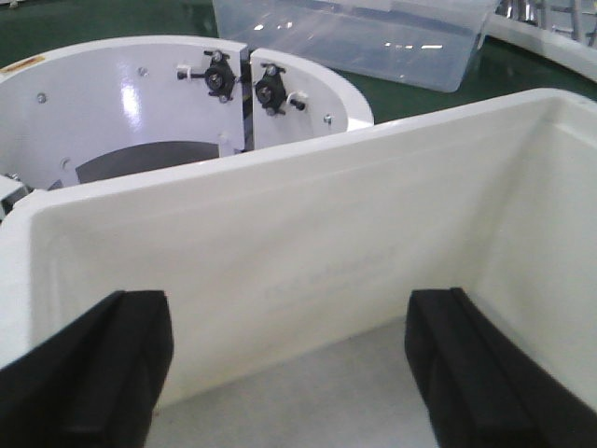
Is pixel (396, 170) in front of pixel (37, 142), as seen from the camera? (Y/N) Y
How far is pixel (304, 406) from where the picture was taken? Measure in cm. The depth of pixel (304, 406) is 37.7 cm.
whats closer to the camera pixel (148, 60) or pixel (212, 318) The nearer to the camera, of pixel (148, 60) and pixel (212, 318), is pixel (212, 318).
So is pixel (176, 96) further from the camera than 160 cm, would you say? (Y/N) N
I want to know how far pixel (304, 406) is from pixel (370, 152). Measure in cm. distance from pixel (304, 406) to pixel (370, 152) is roughly 21.6 cm
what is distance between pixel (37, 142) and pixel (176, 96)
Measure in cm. Taking depth into account, pixel (37, 142) and pixel (176, 96) are 28.3 cm apart.
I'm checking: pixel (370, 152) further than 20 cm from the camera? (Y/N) Y
